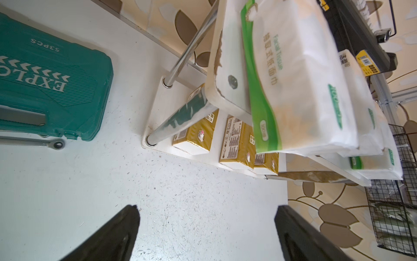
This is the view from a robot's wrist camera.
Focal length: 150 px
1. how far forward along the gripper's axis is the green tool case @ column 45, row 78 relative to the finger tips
Still 8.7 in.
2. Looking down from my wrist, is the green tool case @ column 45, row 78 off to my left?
yes
